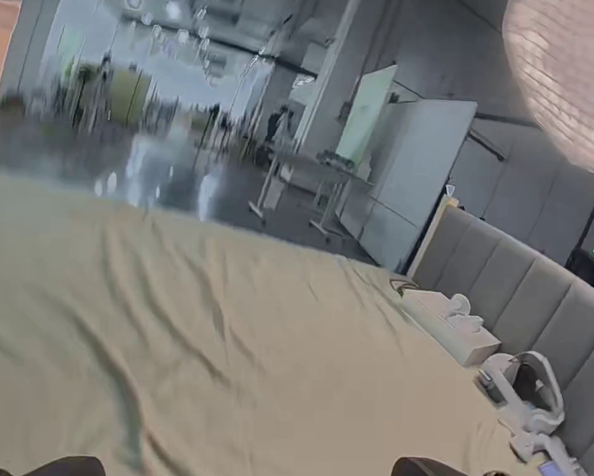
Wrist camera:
Looking through the camera, pixel (509, 250) is about 105 cm away.
Pixel (339, 163) and pixel (567, 280) differ in depth, and the closer of them is pixel (567, 280).
Of pixel (35, 187) and pixel (313, 213), the lower depth value goes to pixel (35, 187).
From the lens, pixel (438, 315) is about 95 cm away.
Pixel (456, 115) is at a depth of 294 cm.
